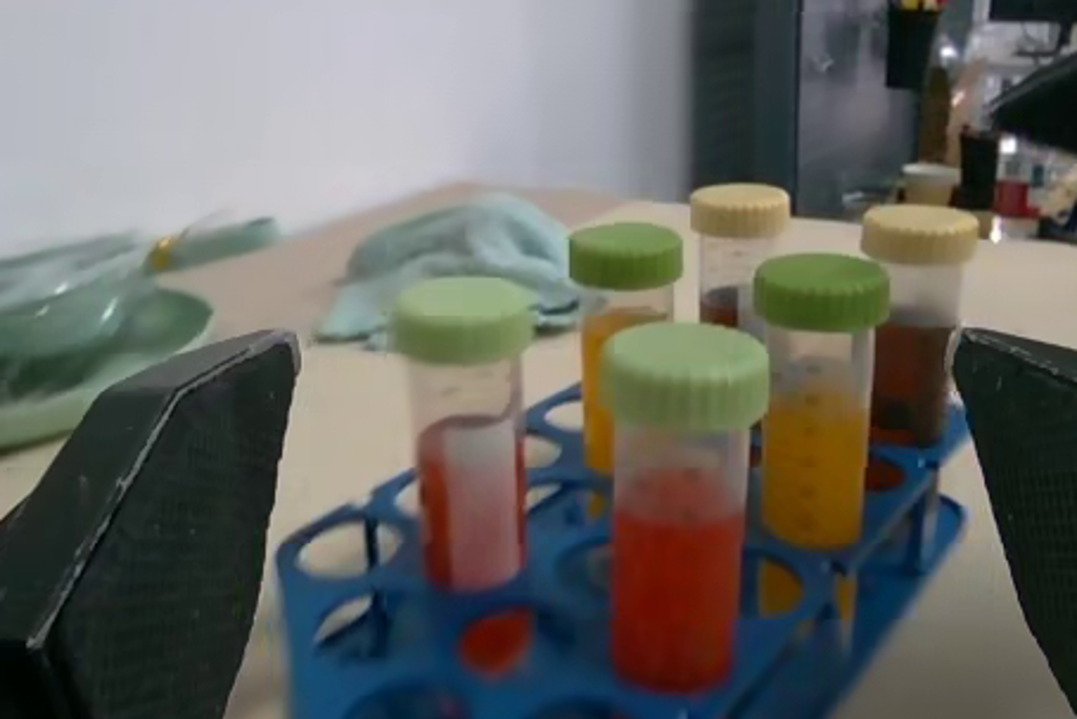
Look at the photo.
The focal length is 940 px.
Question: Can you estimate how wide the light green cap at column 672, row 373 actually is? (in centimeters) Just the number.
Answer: 3.3

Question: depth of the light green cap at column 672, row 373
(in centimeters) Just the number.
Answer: 18.2

